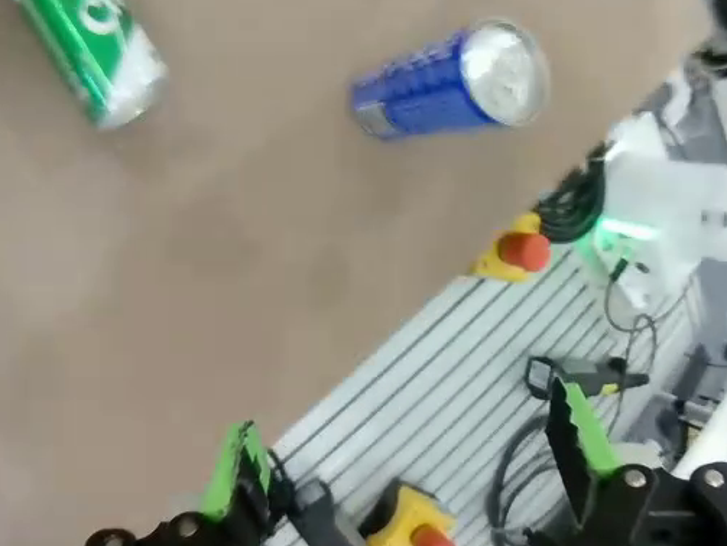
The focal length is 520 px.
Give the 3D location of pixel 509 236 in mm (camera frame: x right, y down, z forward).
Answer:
(147, -37, 512)

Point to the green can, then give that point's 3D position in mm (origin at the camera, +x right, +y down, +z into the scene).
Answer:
(78, 16), at (-149, -132, 221)

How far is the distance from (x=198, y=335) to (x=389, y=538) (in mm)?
345

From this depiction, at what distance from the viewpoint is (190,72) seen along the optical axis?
0.979 feet

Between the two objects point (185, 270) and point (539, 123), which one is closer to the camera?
point (185, 270)

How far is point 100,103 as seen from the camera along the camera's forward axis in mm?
237

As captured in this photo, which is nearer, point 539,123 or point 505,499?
point 539,123

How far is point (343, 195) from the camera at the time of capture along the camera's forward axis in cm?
35.6

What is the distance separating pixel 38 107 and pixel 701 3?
0.748 meters

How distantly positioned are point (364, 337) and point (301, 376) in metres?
0.054

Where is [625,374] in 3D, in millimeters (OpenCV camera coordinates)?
(392, 154, 709)

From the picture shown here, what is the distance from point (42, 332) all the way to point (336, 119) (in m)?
0.238

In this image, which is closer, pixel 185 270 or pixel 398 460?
pixel 185 270

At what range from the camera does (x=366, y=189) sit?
36.3 cm

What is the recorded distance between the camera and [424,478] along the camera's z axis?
595 mm

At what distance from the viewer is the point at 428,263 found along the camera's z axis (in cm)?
39.4

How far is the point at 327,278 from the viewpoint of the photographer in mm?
360

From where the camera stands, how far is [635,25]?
0.467 m
